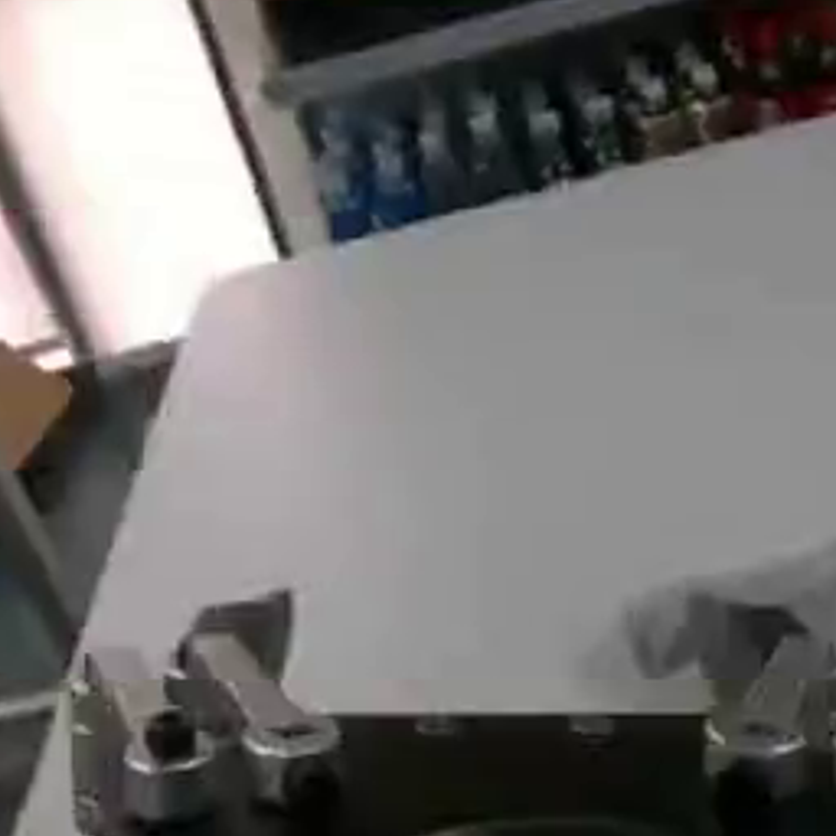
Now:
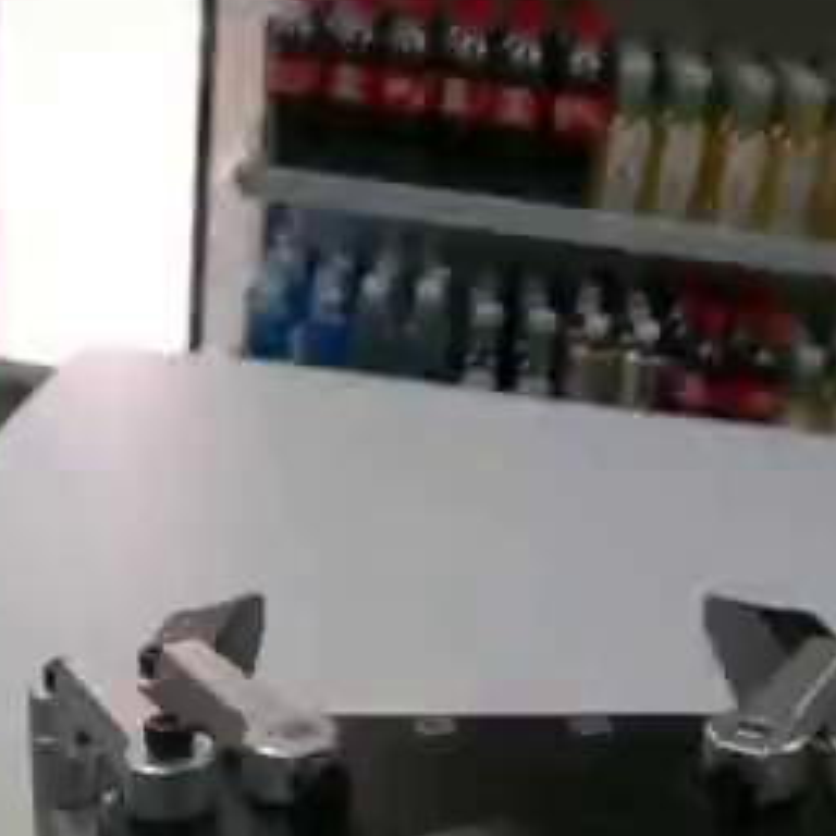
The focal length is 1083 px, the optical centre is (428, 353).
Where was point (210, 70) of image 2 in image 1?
[199, 3]
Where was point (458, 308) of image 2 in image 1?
[516, 130]
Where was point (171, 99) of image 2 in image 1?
[169, 48]
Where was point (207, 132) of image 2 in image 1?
[221, 62]
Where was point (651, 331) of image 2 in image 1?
[707, 76]
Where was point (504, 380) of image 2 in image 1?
[580, 174]
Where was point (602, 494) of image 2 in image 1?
[731, 229]
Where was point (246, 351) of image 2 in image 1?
[338, 250]
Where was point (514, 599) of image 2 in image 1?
[689, 348]
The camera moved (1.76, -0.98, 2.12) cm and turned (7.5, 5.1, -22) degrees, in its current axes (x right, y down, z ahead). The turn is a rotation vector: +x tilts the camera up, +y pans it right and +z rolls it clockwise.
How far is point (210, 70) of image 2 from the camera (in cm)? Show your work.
Same point in image 1: (199, 3)
Lens distortion: small
Without the rotation = (199, 3) rotated by (-7.5, -5.1, 22) degrees = (229, 70)
Shift in x = 229 − 210 = 19 px
Pixels from centre = 229 − 428 = -199 px
Depth = (focal length × move right − pixels from centre × move ahead) ÷ shift = (1083 × 1.76 − (-199) × 2.12) ÷ 19 = (1906.08 − (-421.88)) ÷ 19 = 2327.96 ÷ 19 = 122.5 cm
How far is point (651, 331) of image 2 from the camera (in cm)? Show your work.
Same point in image 1: (707, 76)
Lens distortion: small
Without the rotation = (707, 76) rotated by (-7.5, -5.1, 22) degrees = (658, 325)
Shift in x = 658 − 651 = 7 px, too small to triangulate
Depth ≈ 140.8 cm
